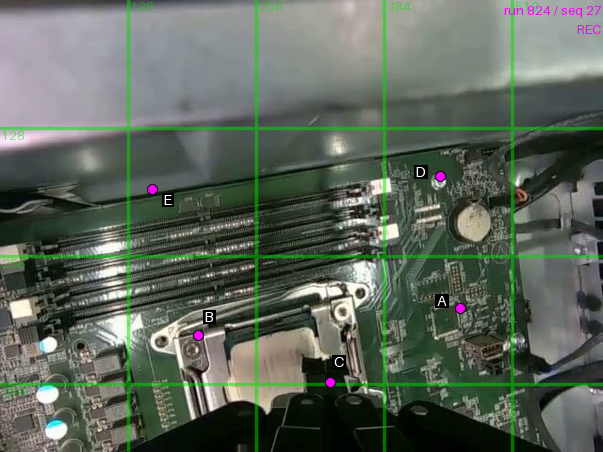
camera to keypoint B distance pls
Around 16.4 centimeters
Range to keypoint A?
Around 20.1 centimeters
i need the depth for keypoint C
Around 13.5 centimeters
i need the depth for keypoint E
Around 16.0 centimeters
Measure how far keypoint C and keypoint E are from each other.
Around 10.7 centimeters
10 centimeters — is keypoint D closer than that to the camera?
No
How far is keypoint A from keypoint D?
Around 7.2 centimeters
